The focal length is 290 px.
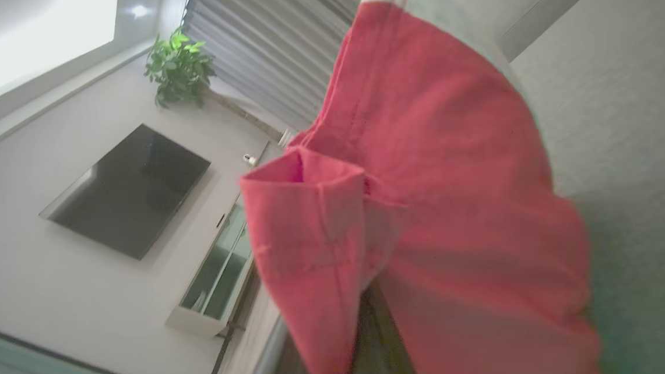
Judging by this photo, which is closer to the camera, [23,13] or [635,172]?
[635,172]

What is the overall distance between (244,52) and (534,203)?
4.254 metres

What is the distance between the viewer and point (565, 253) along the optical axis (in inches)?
4.77

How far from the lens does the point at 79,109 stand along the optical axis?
263.8cm

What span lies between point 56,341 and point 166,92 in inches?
98.58

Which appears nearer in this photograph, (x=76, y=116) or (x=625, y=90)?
(x=625, y=90)

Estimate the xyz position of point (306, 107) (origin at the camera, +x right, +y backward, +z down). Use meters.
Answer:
(-0.370, -4.178, -1.117)

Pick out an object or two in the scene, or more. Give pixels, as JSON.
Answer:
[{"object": "red fabric", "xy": [426, 213]}]

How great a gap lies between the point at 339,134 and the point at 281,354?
8.0cm

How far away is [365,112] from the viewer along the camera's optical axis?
0.118 m

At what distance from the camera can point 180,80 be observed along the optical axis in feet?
10.470

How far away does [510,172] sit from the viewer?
11.8cm

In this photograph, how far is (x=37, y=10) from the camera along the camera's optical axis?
2.105m

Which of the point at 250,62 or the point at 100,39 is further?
the point at 250,62

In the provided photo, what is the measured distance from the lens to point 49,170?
2.196m

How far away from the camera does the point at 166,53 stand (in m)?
3.139

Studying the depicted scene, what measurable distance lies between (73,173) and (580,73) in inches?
120.57

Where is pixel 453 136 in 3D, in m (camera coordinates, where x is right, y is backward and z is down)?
(0.049, -0.119, -0.020)
